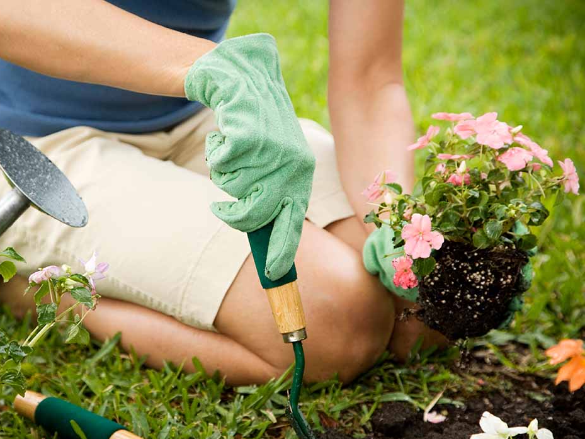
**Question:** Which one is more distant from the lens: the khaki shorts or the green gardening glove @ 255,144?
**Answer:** The khaki shorts

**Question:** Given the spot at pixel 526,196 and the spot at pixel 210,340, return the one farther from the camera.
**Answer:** The spot at pixel 210,340

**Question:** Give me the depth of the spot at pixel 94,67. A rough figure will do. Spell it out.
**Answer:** One hundred centimetres

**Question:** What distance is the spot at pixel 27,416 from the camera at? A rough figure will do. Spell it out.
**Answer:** One hundred three centimetres

